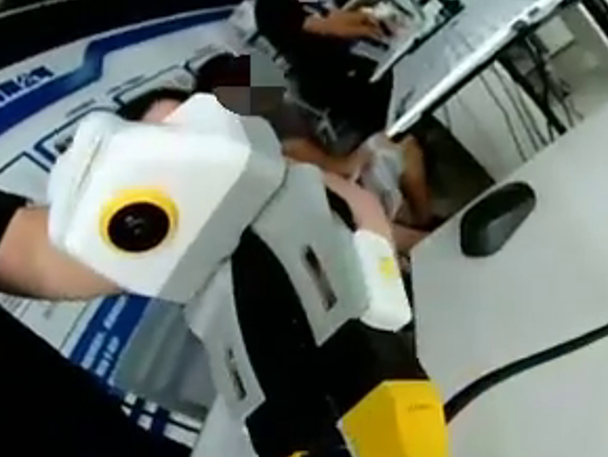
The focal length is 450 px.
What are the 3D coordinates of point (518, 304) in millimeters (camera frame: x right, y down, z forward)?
(178, 58, 336)

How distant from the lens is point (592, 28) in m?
1.480

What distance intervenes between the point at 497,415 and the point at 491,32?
1.289ft

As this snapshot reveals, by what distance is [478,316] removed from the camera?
14.53 inches

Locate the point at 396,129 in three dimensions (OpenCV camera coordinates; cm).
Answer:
(10.2, -11.7, 50.1)

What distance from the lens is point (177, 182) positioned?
0.141 m

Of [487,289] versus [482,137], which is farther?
[482,137]

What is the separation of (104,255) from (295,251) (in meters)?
0.068

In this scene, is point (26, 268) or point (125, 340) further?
point (125, 340)

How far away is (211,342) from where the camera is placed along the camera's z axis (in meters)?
0.176

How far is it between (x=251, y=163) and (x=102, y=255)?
6.1cm

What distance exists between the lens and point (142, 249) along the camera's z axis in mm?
152

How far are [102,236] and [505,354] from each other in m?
0.297

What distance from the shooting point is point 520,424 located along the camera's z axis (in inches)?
9.94

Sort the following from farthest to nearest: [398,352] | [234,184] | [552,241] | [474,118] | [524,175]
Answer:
[474,118], [524,175], [552,241], [234,184], [398,352]

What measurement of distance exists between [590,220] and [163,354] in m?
1.378

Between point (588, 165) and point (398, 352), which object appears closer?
point (398, 352)

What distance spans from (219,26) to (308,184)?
3.585 m

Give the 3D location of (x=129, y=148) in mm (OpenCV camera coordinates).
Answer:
(-54, -27, 129)

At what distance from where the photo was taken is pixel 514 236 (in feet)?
1.327

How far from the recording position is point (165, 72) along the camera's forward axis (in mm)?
2389

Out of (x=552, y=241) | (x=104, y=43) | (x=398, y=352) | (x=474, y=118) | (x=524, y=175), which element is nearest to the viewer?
(x=398, y=352)

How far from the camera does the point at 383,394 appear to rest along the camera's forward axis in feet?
0.364
